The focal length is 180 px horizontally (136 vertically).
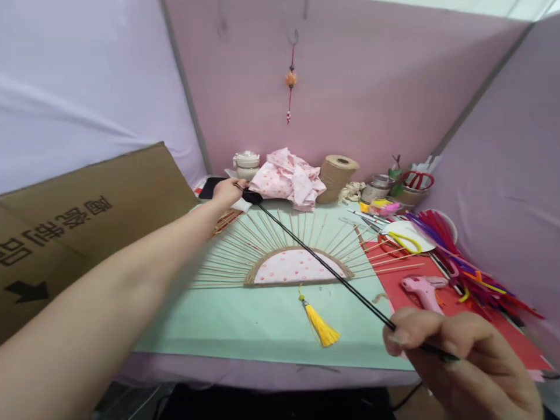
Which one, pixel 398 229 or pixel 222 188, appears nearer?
pixel 222 188

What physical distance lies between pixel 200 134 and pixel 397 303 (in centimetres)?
79.5

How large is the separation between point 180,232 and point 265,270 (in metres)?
0.184

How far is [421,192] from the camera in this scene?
0.551 m

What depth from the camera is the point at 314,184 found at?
1.824 feet

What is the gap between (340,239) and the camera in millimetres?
481

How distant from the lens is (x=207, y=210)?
0.355 meters

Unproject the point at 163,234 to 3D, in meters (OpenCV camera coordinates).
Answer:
(-0.175, 0.049, 0.296)

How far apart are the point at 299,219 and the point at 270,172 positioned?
0.209 meters

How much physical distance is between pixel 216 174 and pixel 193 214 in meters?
0.412

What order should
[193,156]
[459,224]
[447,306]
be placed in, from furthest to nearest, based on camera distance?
[193,156], [459,224], [447,306]

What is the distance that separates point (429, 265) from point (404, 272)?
8.2 cm

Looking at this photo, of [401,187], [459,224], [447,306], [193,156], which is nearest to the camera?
[447,306]

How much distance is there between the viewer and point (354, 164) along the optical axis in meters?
0.535

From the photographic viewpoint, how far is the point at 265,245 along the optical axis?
1.488 feet

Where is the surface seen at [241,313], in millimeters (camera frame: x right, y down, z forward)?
(-63, 229, 316)

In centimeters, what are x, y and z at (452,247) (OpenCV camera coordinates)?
(43.6, 12.7, 42.9)

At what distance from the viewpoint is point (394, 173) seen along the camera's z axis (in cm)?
52.6

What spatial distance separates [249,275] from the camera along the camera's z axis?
0.367 meters

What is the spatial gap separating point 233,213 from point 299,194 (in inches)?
8.29

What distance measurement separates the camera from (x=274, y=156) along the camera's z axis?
1.881 ft

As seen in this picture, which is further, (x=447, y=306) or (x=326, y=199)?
(x=326, y=199)
